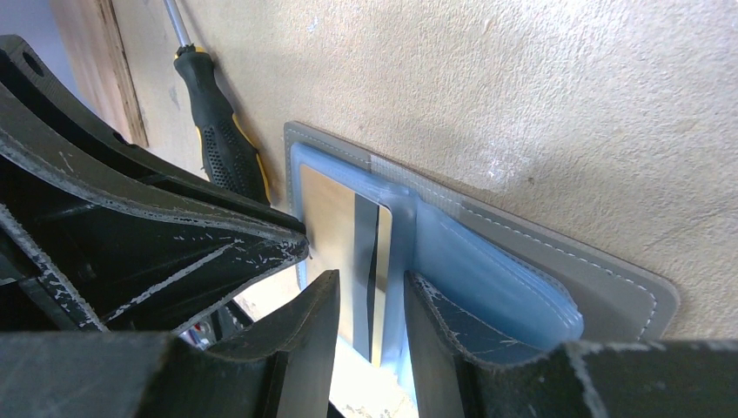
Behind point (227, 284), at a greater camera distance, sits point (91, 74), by 252mm.
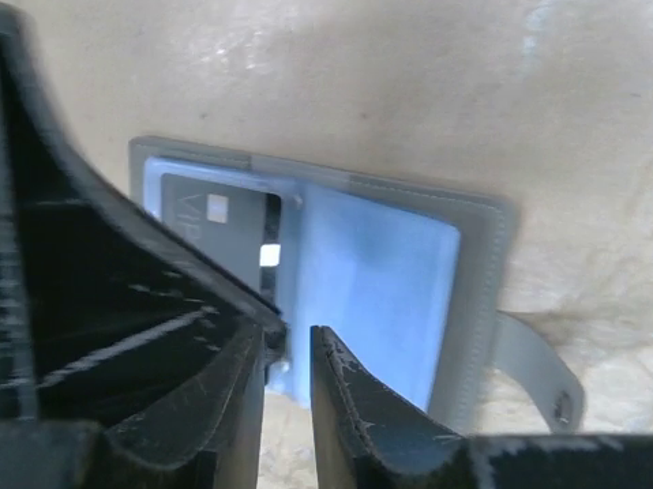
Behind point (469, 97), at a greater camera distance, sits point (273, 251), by 31mm.
